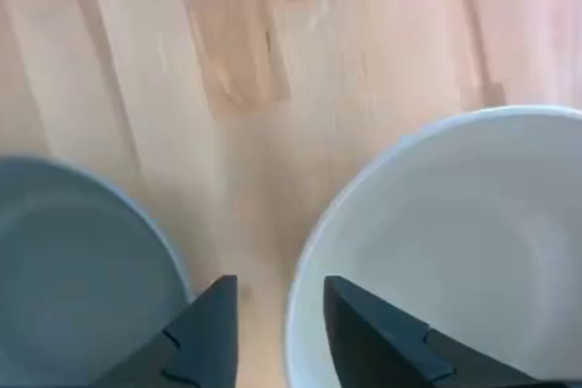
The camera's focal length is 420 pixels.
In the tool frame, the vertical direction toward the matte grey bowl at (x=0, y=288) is down.
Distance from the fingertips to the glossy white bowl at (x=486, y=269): 17 cm.
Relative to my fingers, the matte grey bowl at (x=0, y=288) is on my left.
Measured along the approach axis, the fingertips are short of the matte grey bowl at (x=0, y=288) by 11 cm.
